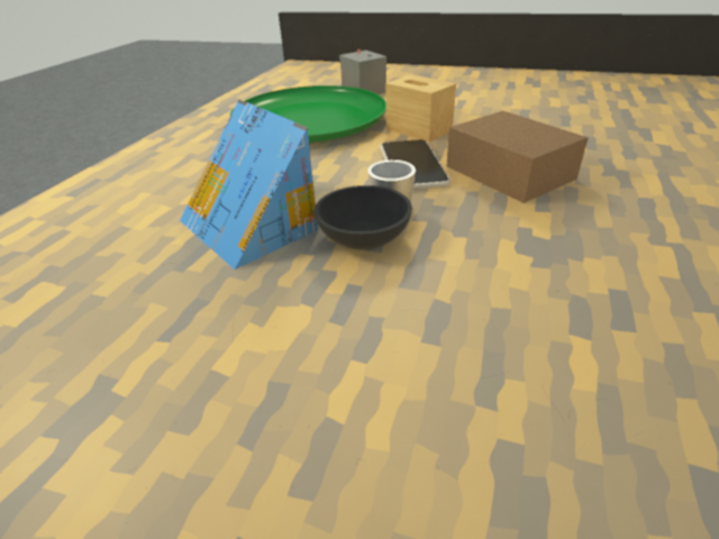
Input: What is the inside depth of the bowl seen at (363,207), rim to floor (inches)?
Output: about 1.3 inches
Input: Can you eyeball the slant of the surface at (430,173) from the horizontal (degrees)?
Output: about 0°
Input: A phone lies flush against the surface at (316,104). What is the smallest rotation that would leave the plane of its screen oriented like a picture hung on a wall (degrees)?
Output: about 88°
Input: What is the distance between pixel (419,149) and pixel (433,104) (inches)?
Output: about 2.8 inches
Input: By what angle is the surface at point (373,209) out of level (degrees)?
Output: about 49°
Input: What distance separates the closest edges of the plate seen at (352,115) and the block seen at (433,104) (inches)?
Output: about 0.3 inches
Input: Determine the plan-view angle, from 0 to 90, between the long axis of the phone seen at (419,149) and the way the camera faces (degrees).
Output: about 5°
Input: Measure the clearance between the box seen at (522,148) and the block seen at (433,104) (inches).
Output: about 3.2 inches
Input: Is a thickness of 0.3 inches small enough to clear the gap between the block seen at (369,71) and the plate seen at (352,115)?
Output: yes
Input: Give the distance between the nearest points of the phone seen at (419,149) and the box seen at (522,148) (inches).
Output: about 0.3 inches
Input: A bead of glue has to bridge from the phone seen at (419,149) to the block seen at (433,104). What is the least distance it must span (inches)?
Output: about 0.5 inches
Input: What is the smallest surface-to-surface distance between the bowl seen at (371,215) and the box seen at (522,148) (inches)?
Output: about 5.4 inches
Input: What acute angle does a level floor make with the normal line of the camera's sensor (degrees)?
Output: about 37°
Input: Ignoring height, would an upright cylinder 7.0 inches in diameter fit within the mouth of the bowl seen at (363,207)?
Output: no
